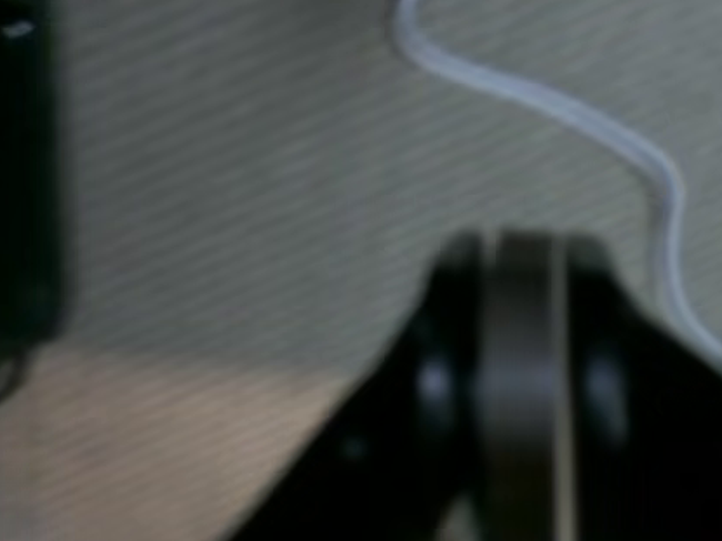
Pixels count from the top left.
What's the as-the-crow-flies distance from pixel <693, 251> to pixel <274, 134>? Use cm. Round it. approx 29 centimetres
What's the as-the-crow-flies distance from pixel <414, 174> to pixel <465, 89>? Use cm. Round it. approx 6 centimetres
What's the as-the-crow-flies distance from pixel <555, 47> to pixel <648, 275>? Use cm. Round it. approx 17 centimetres
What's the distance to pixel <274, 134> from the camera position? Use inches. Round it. Around 23 inches.
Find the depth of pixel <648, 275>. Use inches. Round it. Depth: 25 inches.
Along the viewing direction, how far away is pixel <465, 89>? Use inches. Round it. It's roughly 23 inches from the lens.
